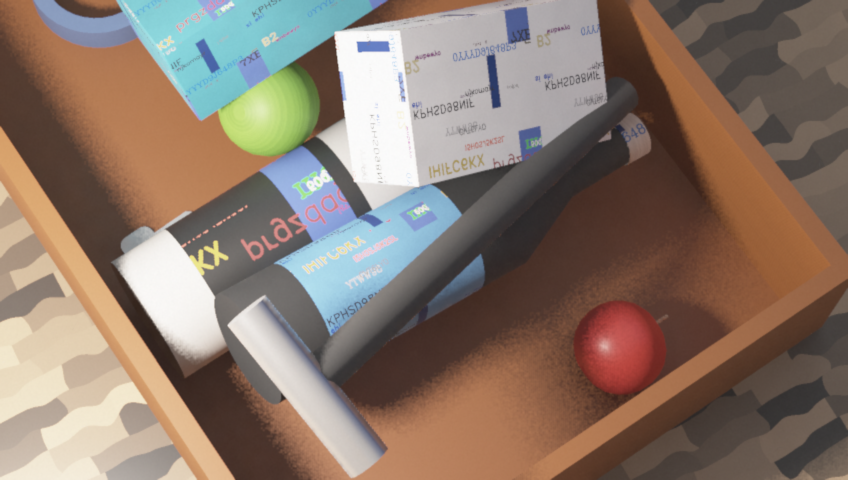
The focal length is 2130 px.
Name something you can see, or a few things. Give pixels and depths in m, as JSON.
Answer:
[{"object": "box", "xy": [467, 87], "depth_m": 1.276}]

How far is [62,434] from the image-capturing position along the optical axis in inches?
54.57

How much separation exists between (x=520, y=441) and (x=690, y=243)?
180mm

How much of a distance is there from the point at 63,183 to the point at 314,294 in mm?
258

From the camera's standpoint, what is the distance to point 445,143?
1268 millimetres

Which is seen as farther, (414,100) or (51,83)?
(51,83)

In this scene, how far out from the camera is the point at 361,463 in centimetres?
118.1

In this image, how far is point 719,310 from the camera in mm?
1418

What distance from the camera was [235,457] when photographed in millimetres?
1380

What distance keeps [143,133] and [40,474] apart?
0.799 feet

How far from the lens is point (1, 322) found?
4.626ft

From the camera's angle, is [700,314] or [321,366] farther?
[700,314]

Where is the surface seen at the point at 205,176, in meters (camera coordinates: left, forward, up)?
(0.148, 1.443, 0.043)

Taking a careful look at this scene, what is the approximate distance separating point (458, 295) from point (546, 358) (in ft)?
0.376

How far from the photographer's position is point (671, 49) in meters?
1.351

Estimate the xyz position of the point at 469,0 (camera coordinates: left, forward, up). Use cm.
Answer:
(-3.2, 148.9, 16.8)

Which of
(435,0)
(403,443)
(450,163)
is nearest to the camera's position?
(450,163)

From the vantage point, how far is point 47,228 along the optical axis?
130.5cm
